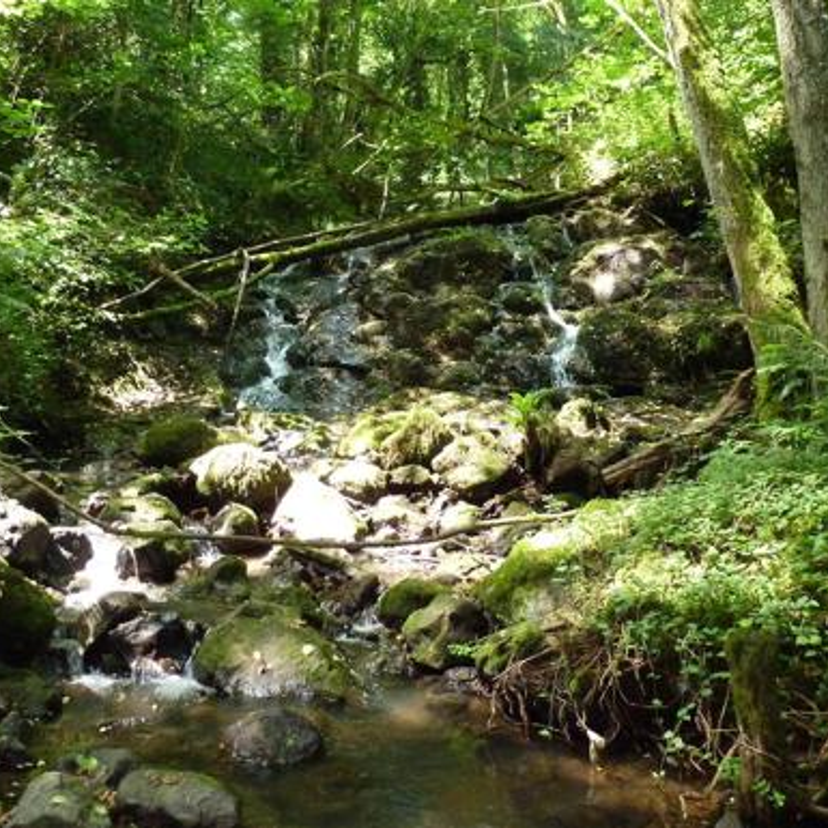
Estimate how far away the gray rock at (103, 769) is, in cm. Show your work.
Endpoints: (59, 761), (138, 761)
Physical size ≈ 37.7 cm
Size in the image = 138 − 59 = 79 px
Focal length ≈ 930 px
Distance from the camera = focal length × physical size ÷ size in the image = 930 × 37.7 ÷ 79 = 443.8 cm
